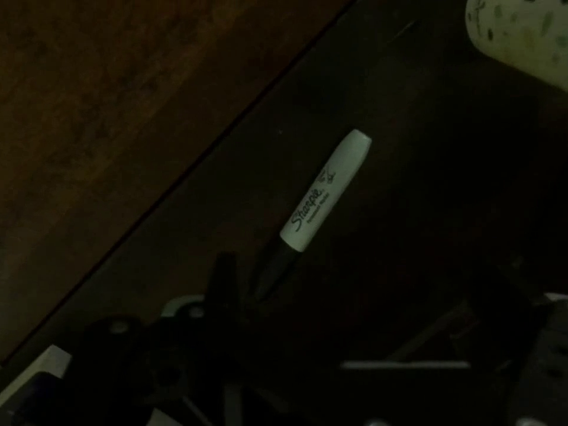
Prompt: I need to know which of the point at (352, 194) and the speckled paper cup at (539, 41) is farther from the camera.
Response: the point at (352, 194)

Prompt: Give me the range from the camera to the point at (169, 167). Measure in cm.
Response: approx. 28.2cm

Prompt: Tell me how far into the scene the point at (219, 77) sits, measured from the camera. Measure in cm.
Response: approx. 26.2cm

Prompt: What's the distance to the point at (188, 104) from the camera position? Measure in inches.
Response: approx. 10.5in

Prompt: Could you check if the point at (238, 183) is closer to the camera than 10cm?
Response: nope

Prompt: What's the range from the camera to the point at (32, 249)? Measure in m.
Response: approx. 0.300m

